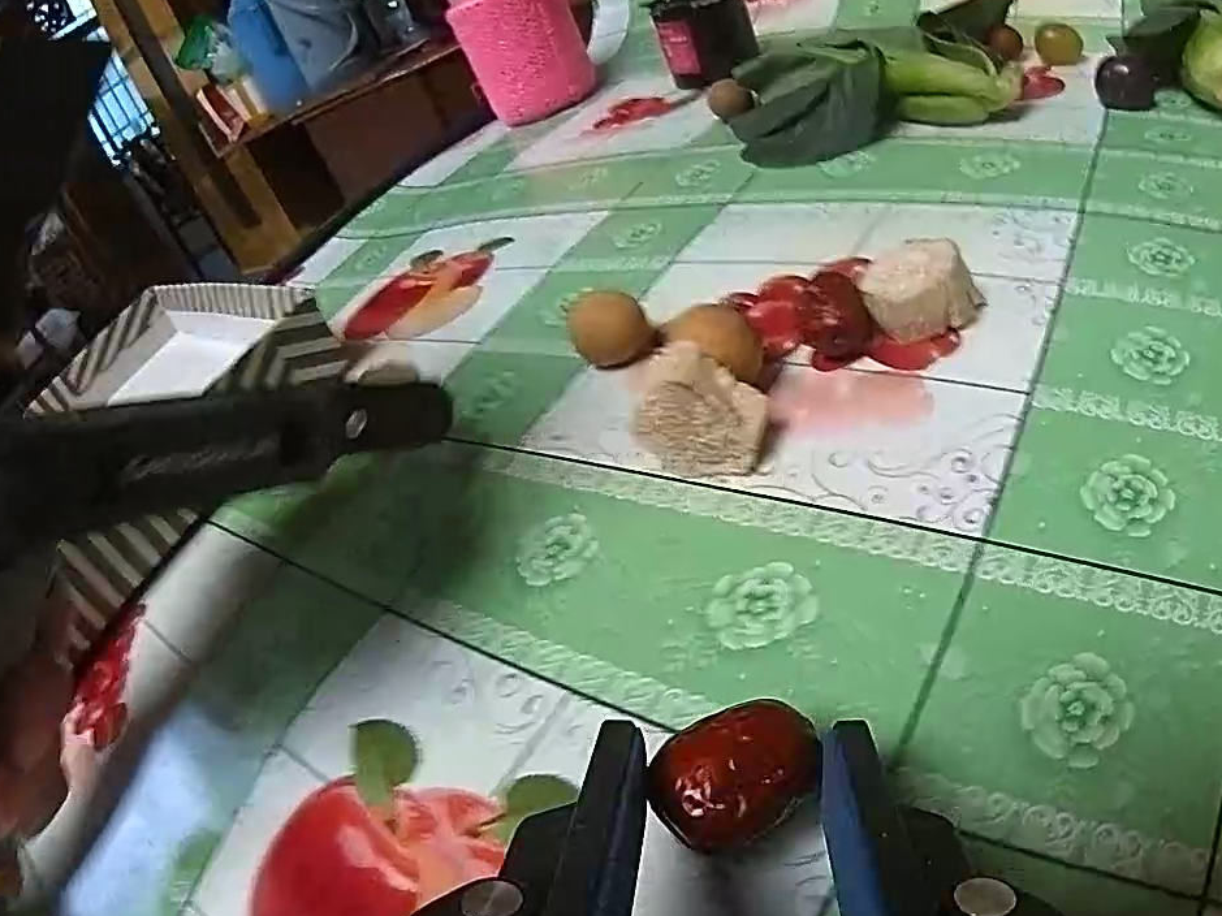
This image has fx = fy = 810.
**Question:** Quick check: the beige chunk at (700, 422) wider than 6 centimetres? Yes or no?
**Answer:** No

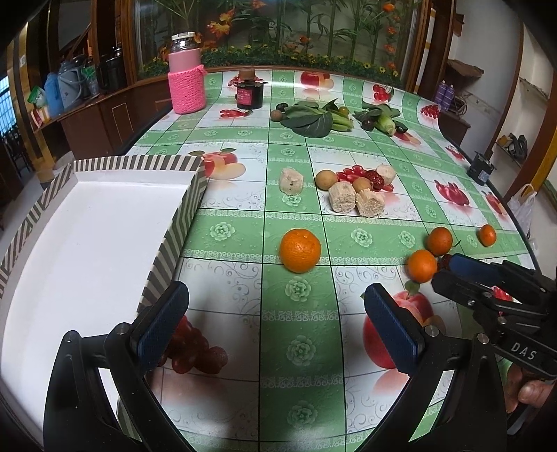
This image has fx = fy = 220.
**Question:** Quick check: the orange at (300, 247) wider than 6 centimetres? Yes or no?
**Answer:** No

